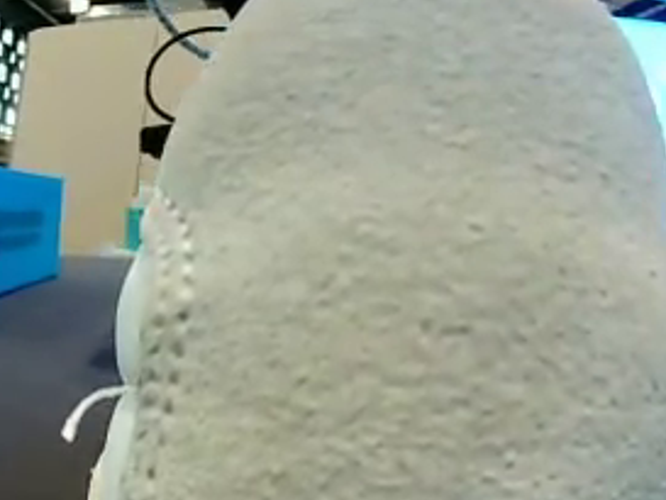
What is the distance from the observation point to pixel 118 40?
7.673 feet

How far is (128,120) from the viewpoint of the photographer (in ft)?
7.720

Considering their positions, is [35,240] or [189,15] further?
[189,15]

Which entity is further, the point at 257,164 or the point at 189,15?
the point at 189,15

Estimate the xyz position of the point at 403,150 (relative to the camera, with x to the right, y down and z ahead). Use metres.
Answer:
(0.007, -0.010, 0.051)

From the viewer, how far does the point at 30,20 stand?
5.647 meters

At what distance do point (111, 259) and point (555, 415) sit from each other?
0.986 metres

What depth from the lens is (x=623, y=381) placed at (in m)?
0.046

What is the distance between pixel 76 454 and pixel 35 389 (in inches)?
3.40

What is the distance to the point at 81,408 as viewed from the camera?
0.219 m

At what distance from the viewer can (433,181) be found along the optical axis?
5.0 centimetres

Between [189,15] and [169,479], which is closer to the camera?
[169,479]

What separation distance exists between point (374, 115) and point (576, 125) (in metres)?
0.023

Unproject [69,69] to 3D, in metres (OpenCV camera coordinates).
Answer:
(-1.347, -0.988, 2.331)

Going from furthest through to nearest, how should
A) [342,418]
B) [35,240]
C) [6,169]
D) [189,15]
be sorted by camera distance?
[189,15] → [35,240] → [6,169] → [342,418]

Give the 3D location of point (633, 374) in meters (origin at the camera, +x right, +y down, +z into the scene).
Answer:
(0.031, 0.012, 0.046)

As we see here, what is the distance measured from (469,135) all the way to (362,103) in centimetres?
1.2

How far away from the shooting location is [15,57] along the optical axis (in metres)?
5.569

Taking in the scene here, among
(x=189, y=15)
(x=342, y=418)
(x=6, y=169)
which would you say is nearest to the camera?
(x=342, y=418)

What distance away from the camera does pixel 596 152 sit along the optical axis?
53mm

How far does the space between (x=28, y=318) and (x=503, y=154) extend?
0.448 meters

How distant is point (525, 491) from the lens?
1.66 inches

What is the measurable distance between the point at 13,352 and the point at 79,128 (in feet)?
7.903
